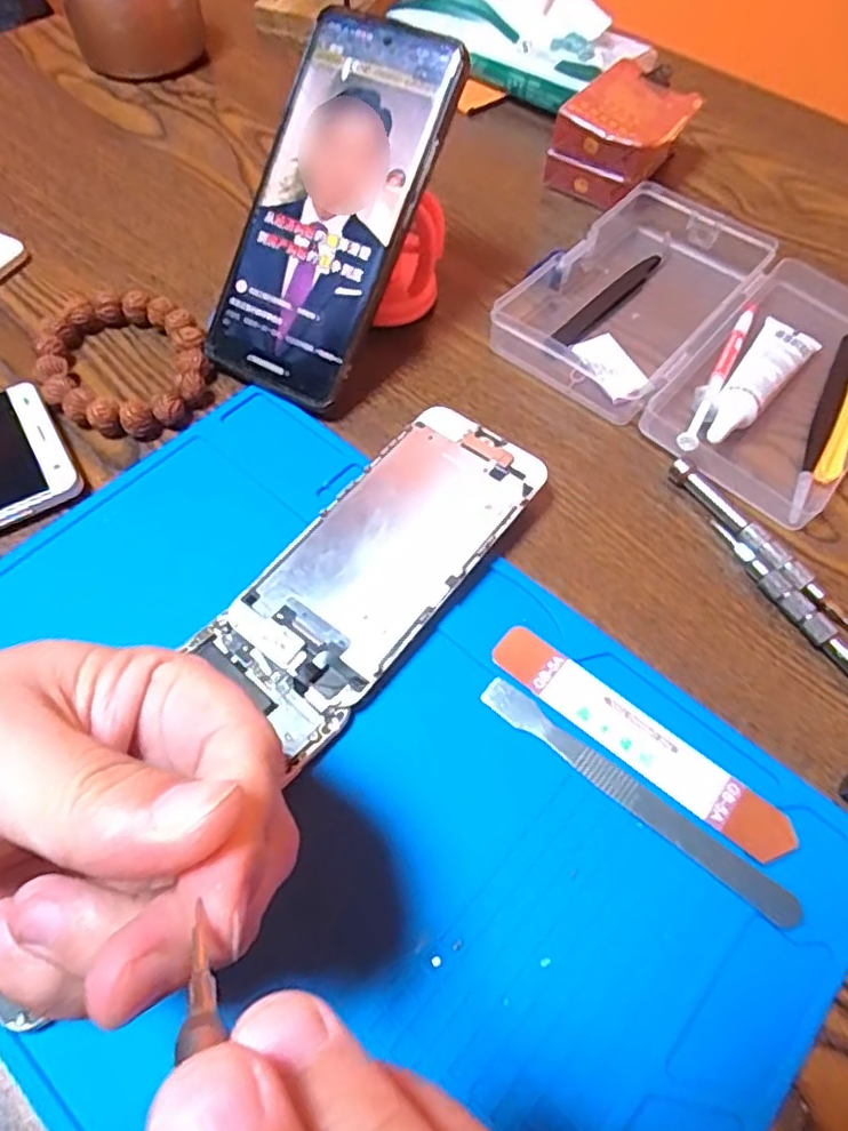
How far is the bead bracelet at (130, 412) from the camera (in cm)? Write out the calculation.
Edges: (34, 370), (213, 371)
Real size across the view ≈ 8.7 cm
Size in the image = √((213 - 34)² + (371 - 370)²) = 179 px
Focal length ≈ 710 px
Depth = focal length · real size / size in the image = 710 · 8.7 / 179 = 34.5 cm
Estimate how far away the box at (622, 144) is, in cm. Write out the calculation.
Edges: (635, 61), (551, 189)
Real size across the view ≈ 9.2 cm
Size in the image = √((635 - 551)² + (189 - 61)²) = 153 px
Depth = focal length · real size / size in the image = 710 · 9.2 / 153 = 42.7 cm
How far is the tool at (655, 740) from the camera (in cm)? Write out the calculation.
Edges: (501, 637), (791, 852)
Real size across the view ≈ 13.0 cm
Size in the image = √((791 - 501)² + (852 - 637)²) = 361 px
Depth = focal length · real size / size in the image = 710 · 13.0 / 361 = 25.6 cm
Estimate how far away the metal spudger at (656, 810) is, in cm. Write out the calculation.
Edges: (488, 685), (801, 923)
Real size across the view ≈ 13.6 cm
Size in the image = √((801 - 488)² + (923 - 685)²) = 393 px
Depth = focal length · real size / size in the image = 710 · 13.6 / 393 = 24.6 cm
